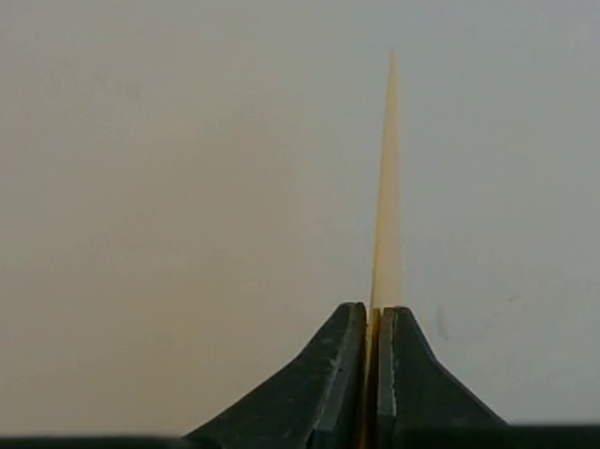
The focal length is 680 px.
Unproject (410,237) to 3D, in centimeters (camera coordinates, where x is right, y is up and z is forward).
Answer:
(7.5, -0.9, 45.2)

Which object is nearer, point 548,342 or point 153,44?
point 153,44

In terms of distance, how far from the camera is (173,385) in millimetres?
425

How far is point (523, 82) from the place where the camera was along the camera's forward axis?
44.2 cm

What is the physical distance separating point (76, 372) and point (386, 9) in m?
0.27

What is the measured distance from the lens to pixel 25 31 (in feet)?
1.09

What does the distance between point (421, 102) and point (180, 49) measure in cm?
14.9

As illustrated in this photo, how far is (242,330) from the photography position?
0.43 metres

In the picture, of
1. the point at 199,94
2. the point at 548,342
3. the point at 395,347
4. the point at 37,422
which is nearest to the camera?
the point at 395,347

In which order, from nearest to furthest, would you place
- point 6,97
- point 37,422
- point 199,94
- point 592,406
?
1. point 6,97
2. point 199,94
3. point 37,422
4. point 592,406

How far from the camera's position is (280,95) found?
0.39 m

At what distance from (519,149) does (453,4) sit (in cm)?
11.6

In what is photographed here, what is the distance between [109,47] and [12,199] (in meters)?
0.09

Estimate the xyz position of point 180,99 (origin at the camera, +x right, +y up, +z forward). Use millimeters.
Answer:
(-61, 65, 368)

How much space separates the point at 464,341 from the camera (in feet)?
1.66

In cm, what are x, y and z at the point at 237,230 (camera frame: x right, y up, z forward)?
(-3.5, -0.4, 40.5)

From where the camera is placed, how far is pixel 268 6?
1.203ft

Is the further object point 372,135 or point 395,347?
point 372,135

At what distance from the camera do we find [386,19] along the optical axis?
392 mm

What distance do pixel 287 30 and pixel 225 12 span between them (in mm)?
35

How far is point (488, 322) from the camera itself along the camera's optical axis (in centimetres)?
50.8

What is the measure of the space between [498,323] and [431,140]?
170 millimetres

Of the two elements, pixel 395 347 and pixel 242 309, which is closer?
pixel 395 347
